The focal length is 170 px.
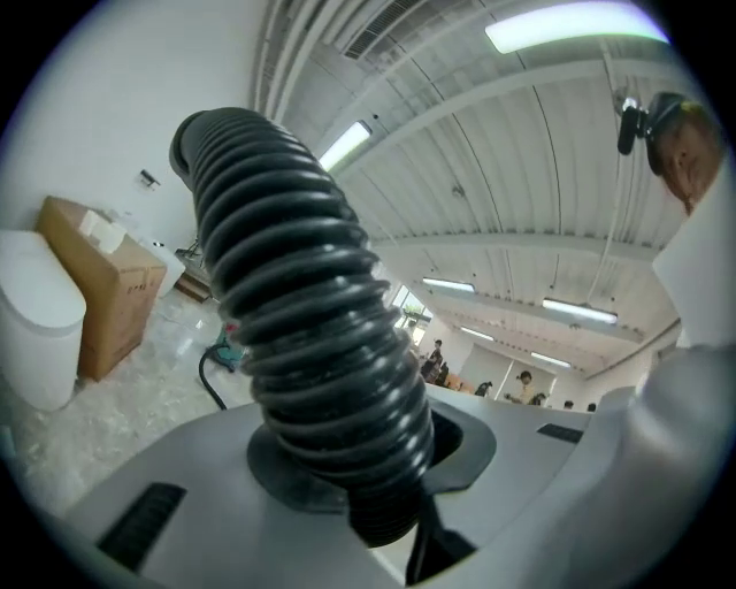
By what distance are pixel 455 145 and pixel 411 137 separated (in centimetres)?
47.5

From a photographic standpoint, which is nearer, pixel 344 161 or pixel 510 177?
pixel 510 177

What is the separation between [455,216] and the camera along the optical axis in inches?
83.81

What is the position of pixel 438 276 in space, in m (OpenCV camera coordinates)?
(1.730, -0.490, 3.994)

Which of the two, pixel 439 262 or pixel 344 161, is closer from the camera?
pixel 344 161

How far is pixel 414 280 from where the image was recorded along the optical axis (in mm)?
4765

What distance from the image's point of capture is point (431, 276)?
4.182 meters

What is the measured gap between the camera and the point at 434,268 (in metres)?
3.745

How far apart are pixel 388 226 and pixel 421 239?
2.427 ft

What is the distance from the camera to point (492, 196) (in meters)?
1.514

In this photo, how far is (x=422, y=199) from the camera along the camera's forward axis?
218.3 cm

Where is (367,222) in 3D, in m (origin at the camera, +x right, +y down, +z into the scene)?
(0.016, -1.576, 3.515)

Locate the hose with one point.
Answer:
(309,344)

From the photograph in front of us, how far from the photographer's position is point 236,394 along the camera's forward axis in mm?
1095

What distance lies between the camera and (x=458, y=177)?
1572mm

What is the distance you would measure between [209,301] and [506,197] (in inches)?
168.76

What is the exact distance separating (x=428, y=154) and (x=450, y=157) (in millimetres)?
242

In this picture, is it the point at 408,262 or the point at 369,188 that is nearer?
the point at 369,188
